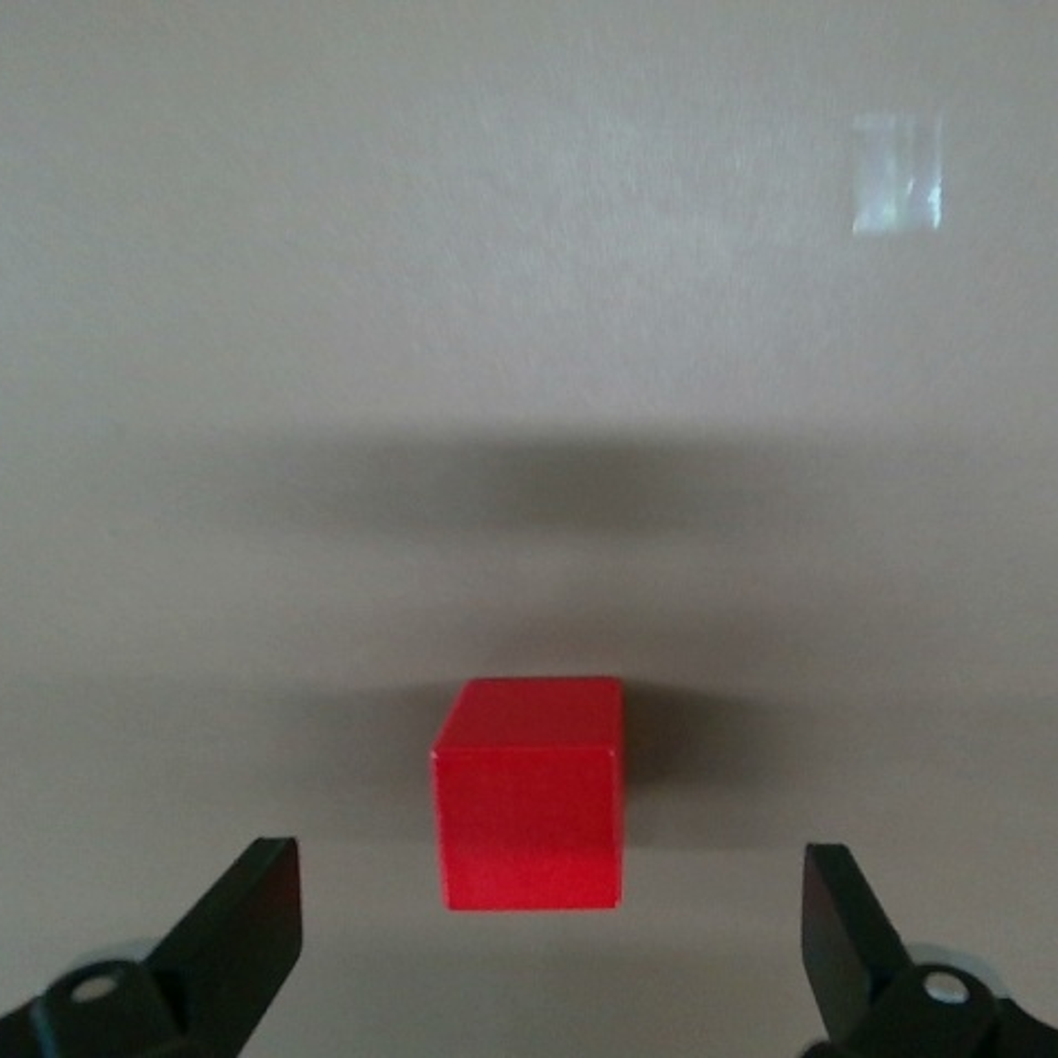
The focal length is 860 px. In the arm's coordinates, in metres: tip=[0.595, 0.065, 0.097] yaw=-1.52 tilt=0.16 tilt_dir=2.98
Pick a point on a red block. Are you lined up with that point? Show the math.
Red block: at (525, 759)
Where the gripper would land: (586, 657)
Offset right in the image ≈ -0.013 m
Offset up in the image ≈ -0.009 m
Image right, in the arm's axes = (cos(yaw), sin(yaw)) = (cos(-1.52), sin(-1.52)) = (0.051, -0.999)
Image up, in the arm's axes = (-sin(yaw), cos(yaw)) = (0.999, 0.051)
Move = offset right · image right + offset up · image up = -0.013 · (0.051, -0.999) + (-0.009) · (0.999, 0.051) = (-0.010, 0.013) m
Goal = tip + move = (0.595, 0.065) + (-0.010, 0.013) = (0.585, 0.078) m
Distance to move = √((-0.010)² + 0.013²) = 0.016 m
Lined up (within 0.02 m)? 0.016 < 0.02, so yes
